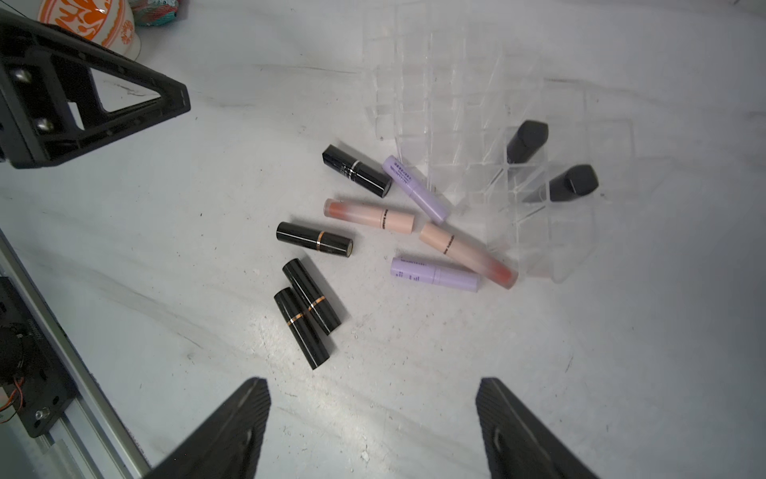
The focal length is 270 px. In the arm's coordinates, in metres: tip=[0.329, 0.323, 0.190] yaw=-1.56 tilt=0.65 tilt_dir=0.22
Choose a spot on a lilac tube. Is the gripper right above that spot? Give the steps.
Lilac tube: at (437, 212)
Going straight down, the gripper lands at: (399, 326)
Offset right in the picture ≈ 0.038 m
Offset up in the picture ≈ 0.102 m
Picture right, in the arm's axes = (cos(yaw), sin(yaw)) = (cos(-1.56), sin(-1.56)) = (0.011, -1.000)
Picture up, in the arm's axes = (-sin(yaw), cos(yaw)) = (1.000, 0.011)
Move = offset right * picture right + offset up * picture up = 0.038 * (0.011, -1.000) + 0.102 * (1.000, 0.011) = (0.102, -0.037) m
Target = tip + move = (0.329, 0.323) + (0.102, -0.037) = (0.431, 0.286) m
Length of the move = sqrt(0.102^2 + (-0.037)^2) = 0.109 m
Lined up (within 0.02 m)? 0.109 >= 0.02, so no
